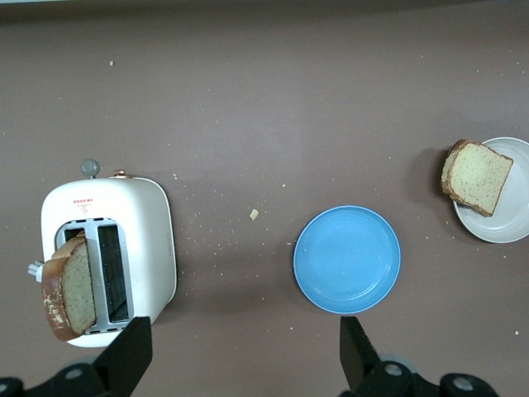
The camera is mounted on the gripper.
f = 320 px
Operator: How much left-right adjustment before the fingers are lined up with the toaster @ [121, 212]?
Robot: Left 17.7 centimetres
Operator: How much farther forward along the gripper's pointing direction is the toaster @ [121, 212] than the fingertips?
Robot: 24.8 centimetres
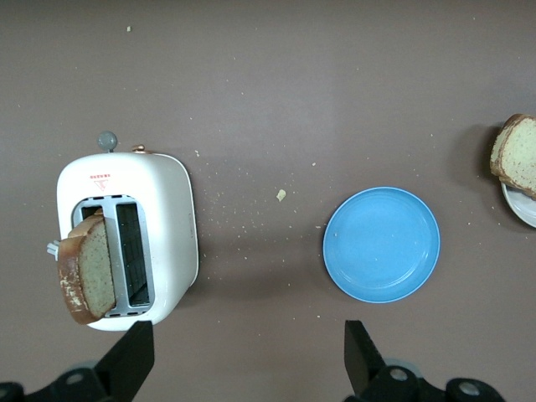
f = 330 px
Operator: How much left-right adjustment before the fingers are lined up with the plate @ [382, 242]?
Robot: Right 20.1 centimetres
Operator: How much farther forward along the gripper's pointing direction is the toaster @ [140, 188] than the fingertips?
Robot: 22.5 centimetres
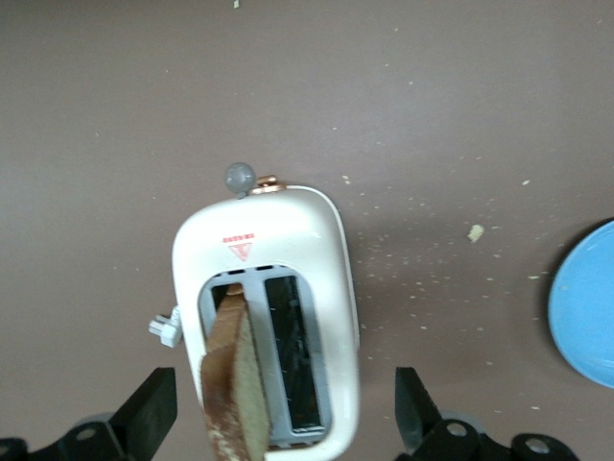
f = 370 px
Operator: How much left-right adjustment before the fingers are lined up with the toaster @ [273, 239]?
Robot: Left 1.6 centimetres
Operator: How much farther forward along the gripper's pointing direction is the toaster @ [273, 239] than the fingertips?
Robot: 11.0 centimetres
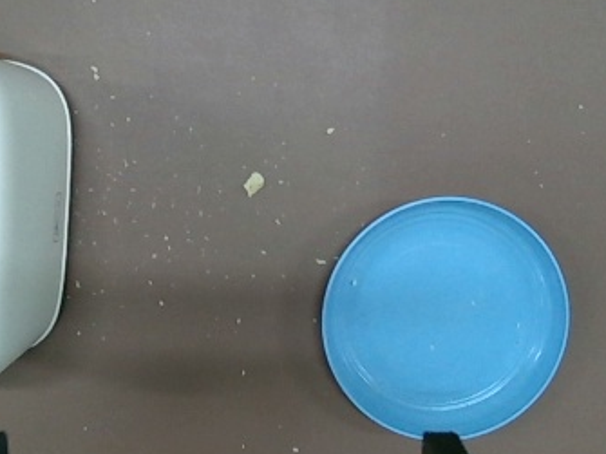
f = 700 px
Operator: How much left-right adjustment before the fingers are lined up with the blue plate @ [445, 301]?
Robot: Right 16.0 centimetres
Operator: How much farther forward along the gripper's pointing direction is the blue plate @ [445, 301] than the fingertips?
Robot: 40.3 centimetres
